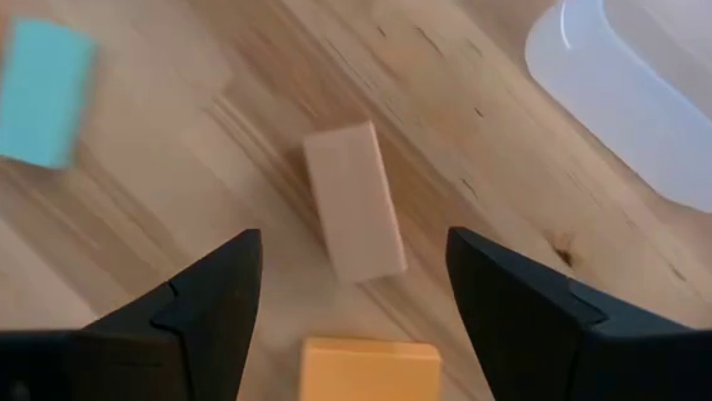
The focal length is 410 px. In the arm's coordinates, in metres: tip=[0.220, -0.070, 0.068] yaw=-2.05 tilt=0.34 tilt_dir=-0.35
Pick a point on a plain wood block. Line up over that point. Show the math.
Plain wood block: pixel (353, 203)
Spot straight below the gripper: (352, 215)
Offset right in the image ≈ 0.001 m
Offset up in the image ≈ 0.005 m
Image right, in the arm's axes = (cos(yaw), sin(yaw)) = (cos(-2.05), sin(-2.05)) = (-0.461, -0.887)
Image up, in the arm's axes = (-sin(yaw), cos(yaw)) = (0.887, -0.461)
Move = offset right * image right + offset up * image up = 0.001 * (-0.461, -0.887) + 0.005 * (0.887, -0.461) = (0.004, -0.003) m
Goal = tip + move = (0.220, -0.070) + (0.004, -0.003) = (0.224, -0.073) m
Distance to move = sqrt(0.004^2 + (-0.003)^2) = 0.005 m
Lined up to begin with (within 0.02 m)? 0.005 < 0.02, so yes
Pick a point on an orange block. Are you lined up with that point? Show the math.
Orange block: pixel (372, 371)
Spot straight below the gripper: (352, 215)
Offset right in the image ≈ 0.011 m
Offset up in the image ≈ -0.072 m
Image right, in the arm's axes = (cos(yaw), sin(yaw)) = (cos(-2.05), sin(-2.05)) = (-0.461, -0.887)
Image up, in the arm's axes = (-sin(yaw), cos(yaw)) = (0.887, -0.461)
Move = offset right * image right + offset up * image up = 0.011 * (-0.461, -0.887) + (-0.072) * (0.887, -0.461) = (-0.069, 0.023) m
Goal = tip + move = (0.220, -0.070) + (-0.069, 0.023) = (0.151, -0.047) m
Distance to move = sqrt((-0.069)^2 + 0.023^2) = 0.073 m
Lined up (within 0.02 m)? 0.073 >= 0.02, so no
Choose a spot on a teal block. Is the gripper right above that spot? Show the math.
Teal block: pixel (38, 92)
Spot straight below the gripper: (352, 215)
Offset right in the image ≈ -0.138 m
Offset up in the image ≈ 0.052 m
Image right, in the arm's axes = (cos(yaw), sin(yaw)) = (cos(-2.05), sin(-2.05)) = (-0.461, -0.887)
Image up, in the arm's axes = (-sin(yaw), cos(yaw)) = (0.887, -0.461)
Move = offset right * image right + offset up * image up = -0.138 * (-0.461, -0.887) + 0.052 * (0.887, -0.461) = (0.110, 0.098) m
Goal = tip + move = (0.220, -0.070) + (0.110, 0.098) = (0.330, 0.028) m
Distance to move = sqrt(0.110^2 + 0.098^2) = 0.147 m
Lined up (within 0.02 m)? 0.147 >= 0.02, so no
